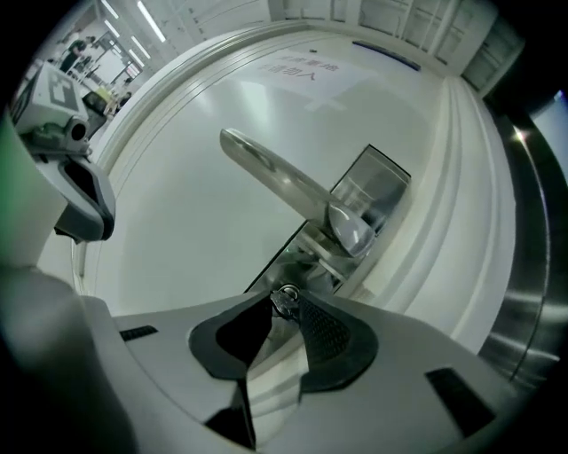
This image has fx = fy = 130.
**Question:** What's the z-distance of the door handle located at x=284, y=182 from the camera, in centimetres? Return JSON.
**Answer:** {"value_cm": 8.1}

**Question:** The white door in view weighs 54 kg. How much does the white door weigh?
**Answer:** 54 kg

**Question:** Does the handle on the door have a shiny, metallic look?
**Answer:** Yes, the handle is shiny and looks metallic.

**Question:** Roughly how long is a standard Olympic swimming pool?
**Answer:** About 50 metres

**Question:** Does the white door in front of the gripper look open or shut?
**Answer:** The white door looks shut.

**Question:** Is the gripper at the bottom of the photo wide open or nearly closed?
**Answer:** Nearly closed

